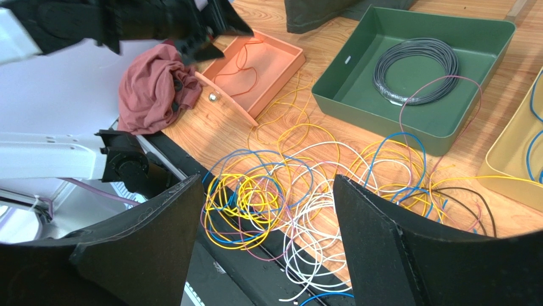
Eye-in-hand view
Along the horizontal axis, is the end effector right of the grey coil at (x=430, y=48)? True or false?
False.
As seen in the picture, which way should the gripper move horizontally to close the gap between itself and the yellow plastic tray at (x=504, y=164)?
Right.
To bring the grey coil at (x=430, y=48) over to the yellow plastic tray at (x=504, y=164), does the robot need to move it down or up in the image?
Down.
